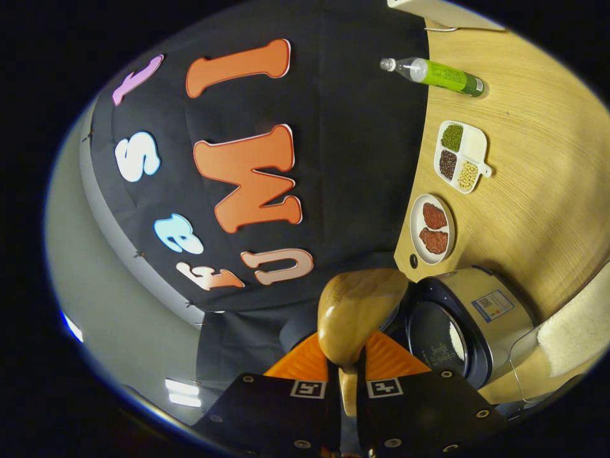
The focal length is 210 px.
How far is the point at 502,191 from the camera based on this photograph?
0.741ft

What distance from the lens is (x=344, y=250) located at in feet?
2.689

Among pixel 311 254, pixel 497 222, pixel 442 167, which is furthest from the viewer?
pixel 311 254

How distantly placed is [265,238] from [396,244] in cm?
54.2

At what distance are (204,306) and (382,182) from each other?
102.7cm

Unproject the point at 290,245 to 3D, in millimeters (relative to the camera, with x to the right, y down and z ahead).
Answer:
(-59, 73, 785)

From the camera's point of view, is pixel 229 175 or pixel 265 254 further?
pixel 265 254

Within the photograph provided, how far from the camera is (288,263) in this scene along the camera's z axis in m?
0.830

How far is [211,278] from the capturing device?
2.744ft

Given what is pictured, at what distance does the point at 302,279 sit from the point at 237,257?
1.006 feet

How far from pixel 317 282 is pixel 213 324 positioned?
0.615m

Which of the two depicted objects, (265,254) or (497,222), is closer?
(497,222)

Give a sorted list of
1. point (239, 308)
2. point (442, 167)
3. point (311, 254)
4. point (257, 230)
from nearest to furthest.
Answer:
point (442, 167) → point (257, 230) → point (311, 254) → point (239, 308)

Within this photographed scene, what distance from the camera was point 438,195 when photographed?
1.532 feet

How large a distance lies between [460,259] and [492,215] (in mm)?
178

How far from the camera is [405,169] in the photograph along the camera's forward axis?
564 mm

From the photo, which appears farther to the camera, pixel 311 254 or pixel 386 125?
pixel 311 254

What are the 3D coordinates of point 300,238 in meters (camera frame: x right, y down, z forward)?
(-0.018, 0.041, 0.762)

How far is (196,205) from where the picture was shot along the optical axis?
0.641 metres

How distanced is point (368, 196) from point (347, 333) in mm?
618

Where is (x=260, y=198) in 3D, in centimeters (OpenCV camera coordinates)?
(-14.6, -10.9, 64.0)

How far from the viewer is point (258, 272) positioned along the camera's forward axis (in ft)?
2.787

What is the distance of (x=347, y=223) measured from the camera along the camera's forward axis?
721 mm
